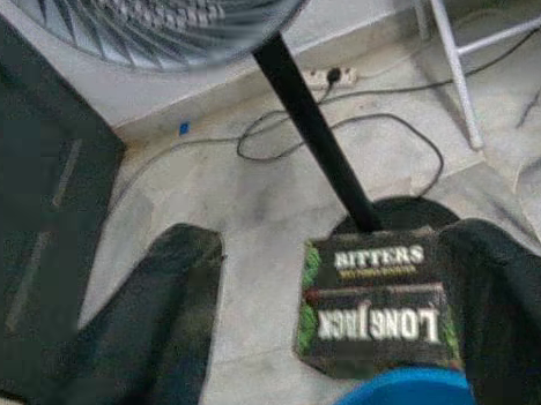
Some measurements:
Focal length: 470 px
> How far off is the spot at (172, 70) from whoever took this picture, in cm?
36.6 centimetres
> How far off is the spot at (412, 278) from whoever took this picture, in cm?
62.0 centimetres
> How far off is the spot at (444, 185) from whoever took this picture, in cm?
85.5 centimetres
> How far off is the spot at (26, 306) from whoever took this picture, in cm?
99.1 centimetres
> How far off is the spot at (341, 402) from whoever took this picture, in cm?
48.2 centimetres
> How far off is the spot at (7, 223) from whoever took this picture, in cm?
101.6 centimetres
